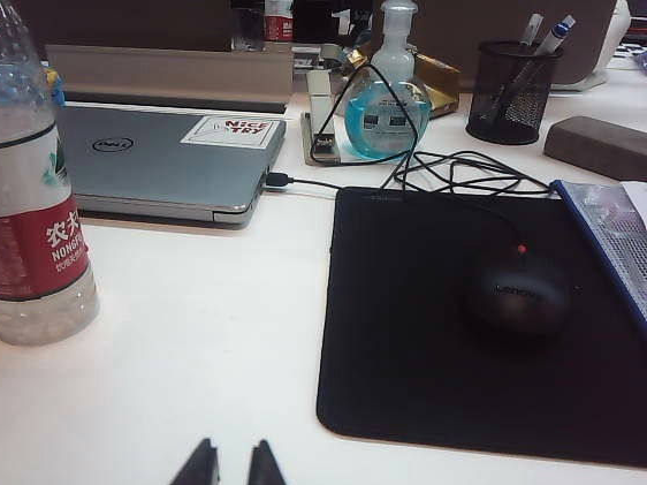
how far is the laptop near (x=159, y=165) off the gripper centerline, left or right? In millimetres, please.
left 118 millimetres
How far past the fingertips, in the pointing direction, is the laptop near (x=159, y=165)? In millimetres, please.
402 millimetres
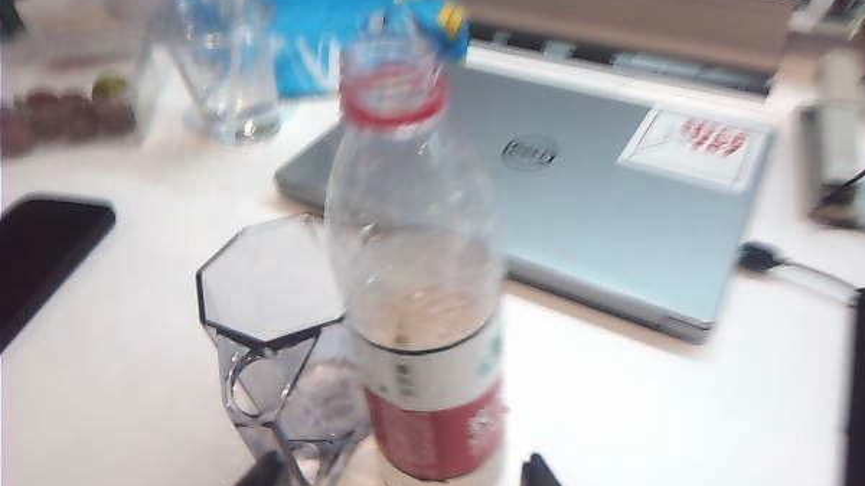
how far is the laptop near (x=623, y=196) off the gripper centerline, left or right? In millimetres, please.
right 109 millimetres
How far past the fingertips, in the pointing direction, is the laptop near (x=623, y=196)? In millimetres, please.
340 millimetres
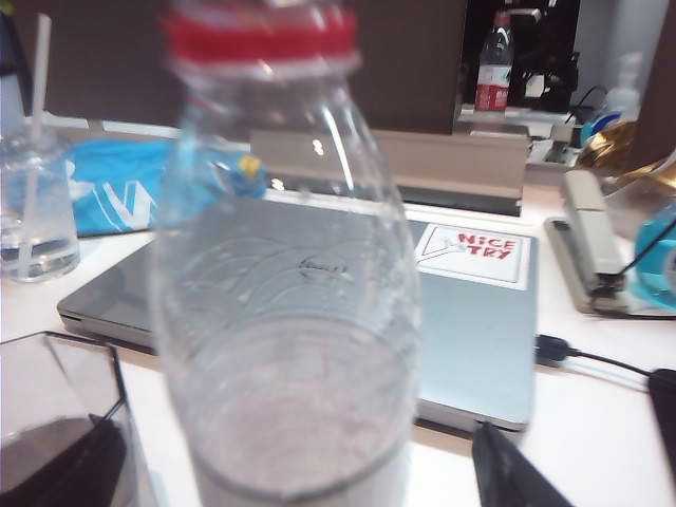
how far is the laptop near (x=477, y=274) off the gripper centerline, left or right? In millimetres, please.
right 107 millimetres
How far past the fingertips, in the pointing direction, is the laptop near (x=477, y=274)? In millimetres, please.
249 millimetres
